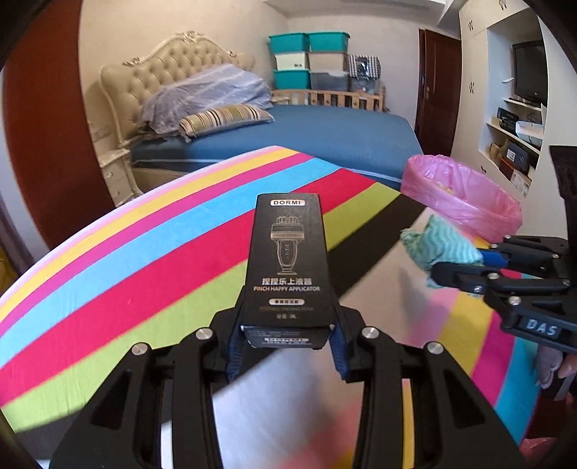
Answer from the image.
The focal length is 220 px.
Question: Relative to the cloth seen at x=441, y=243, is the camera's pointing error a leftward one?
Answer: yes

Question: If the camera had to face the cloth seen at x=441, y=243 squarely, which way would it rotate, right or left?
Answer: right

